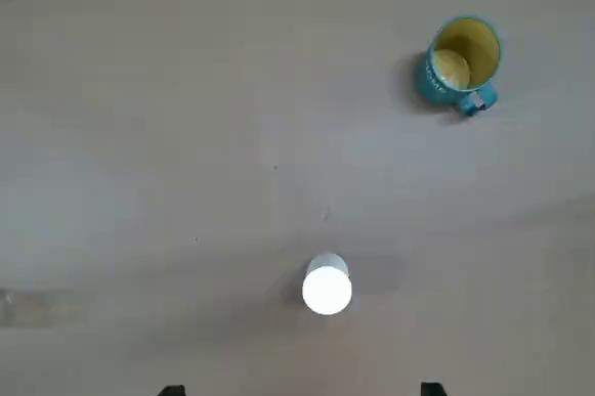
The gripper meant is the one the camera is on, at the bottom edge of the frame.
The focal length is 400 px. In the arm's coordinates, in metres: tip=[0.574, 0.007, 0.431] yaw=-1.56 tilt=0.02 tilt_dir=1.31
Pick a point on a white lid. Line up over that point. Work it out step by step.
White lid: at (326, 286)
Spot straight below the gripper: (327, 262)
Gap right in the image: about -0.001 m
Gap up in the image: about -0.023 m
Image right, in the arm's axes = (cos(yaw), sin(yaw)) = (cos(-1.56), sin(-1.56)) = (0.011, -1.000)
Image up, in the arm's axes = (-sin(yaw), cos(yaw)) = (1.000, 0.011)
Move = gap right * image right + gap up * image up = -0.001 * (0.011, -1.000) + (-0.023) * (1.000, 0.011) = (-0.023, 0.001) m
New position = tip + move = (0.574, 0.007) + (-0.023, 0.001) = (0.551, 0.008) m
Length of the move = sqrt((-0.023)^2 + 0.001^2) = 0.023 m
Lined up already (within 0.02 m)? 0.023 >= 0.02, so no
